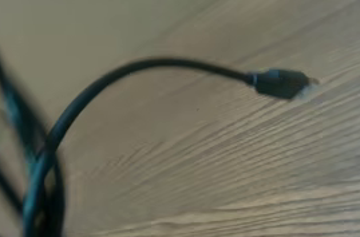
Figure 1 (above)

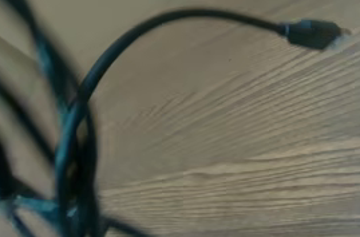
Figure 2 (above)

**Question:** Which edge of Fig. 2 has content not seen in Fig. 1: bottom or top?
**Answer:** bottom

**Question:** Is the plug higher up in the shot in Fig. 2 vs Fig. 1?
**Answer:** yes

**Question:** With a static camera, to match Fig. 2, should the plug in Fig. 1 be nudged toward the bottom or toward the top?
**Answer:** toward the top

